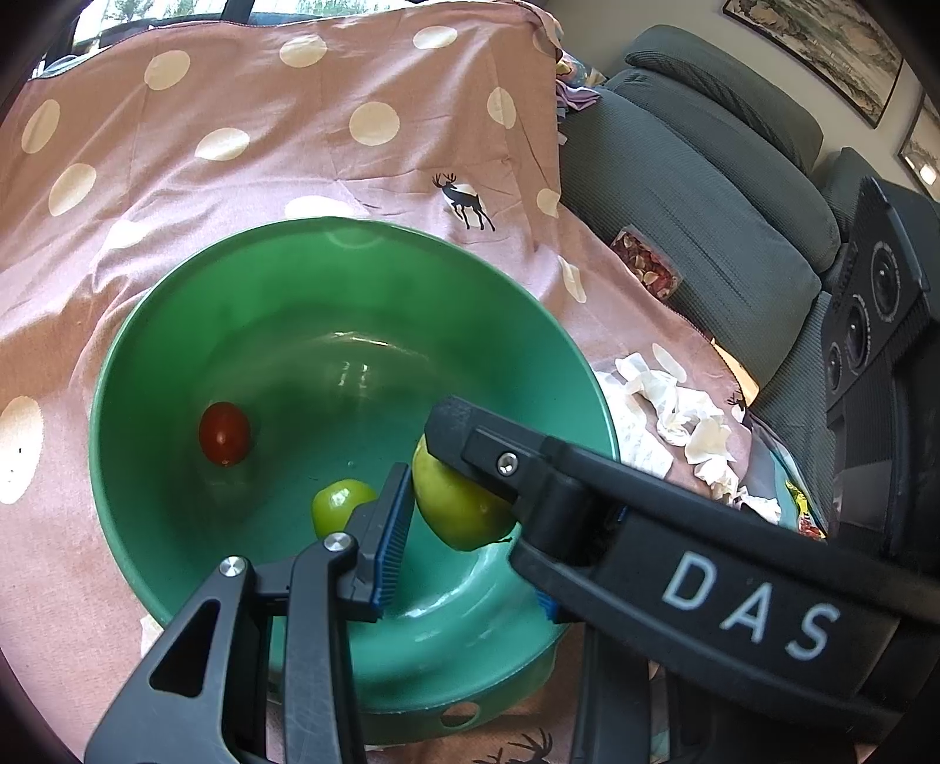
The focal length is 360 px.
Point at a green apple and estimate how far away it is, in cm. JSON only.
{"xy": [468, 518], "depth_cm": 9.7}
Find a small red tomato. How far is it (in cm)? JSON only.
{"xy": [223, 425], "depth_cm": 13.0}
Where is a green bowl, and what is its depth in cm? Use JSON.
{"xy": [334, 327], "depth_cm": 19.7}
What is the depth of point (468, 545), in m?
0.101
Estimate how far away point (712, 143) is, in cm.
50.6
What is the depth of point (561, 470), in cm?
6.8
